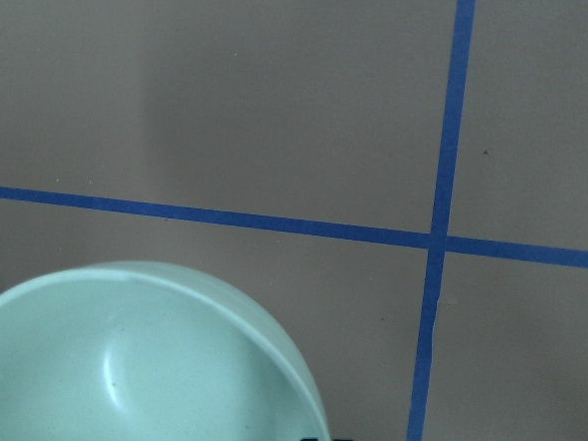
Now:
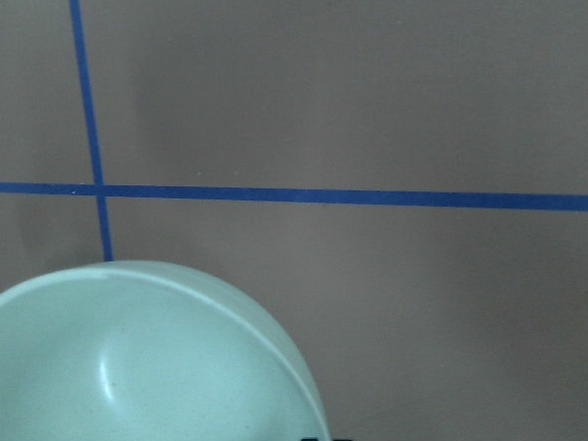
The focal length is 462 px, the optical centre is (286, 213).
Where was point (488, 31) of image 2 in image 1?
[315, 70]
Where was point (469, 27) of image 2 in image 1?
[299, 64]
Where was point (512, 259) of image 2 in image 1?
[333, 281]
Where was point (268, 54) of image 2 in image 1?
[130, 73]
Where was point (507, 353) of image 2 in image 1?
[329, 370]
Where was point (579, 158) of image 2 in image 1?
[389, 192]
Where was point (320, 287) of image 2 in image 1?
hidden
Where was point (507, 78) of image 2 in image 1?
[330, 114]
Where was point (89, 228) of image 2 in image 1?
out of view
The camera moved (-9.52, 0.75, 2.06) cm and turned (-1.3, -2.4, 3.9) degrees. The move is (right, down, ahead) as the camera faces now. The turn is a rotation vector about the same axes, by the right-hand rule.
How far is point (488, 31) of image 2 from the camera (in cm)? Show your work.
Same point in image 1: (315, 70)
Lens distortion: small
Corrected for the turn = (315, 70) rotated by (1.3, 2.4, -3.9) degrees = (324, 56)
Parallax in x = 324 - 488 = -164 px
Pixels from centre = 324 - 286 = 38 px
Depth = (focal length × move right - pixels from centre × move ahead) / parallax = (462 × (-9.52) - 38 × 2.06) / (-164) = (-4398.24 - 78.28) / (-164) = -4476.52 / (-164) = 27.3 cm
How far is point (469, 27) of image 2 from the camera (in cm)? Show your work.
Same point in image 1: (299, 64)
Lens distortion: small
Corrected for the turn = (299, 64) rotated by (1.3, 2.4, -3.9) degrees = (308, 51)
Parallax in x = 308 - 469 = -161 px
Pixels from centre = 308 - 286 = 22 px
Depth = (focal length × move right - pixels from centre × move ahead) / parallax = (462 × (-9.52) - 22 × 2.06) / (-161) = (-4398.24 - 45.32) / (-161) = -4443.56 / (-161) = 27.6 cm
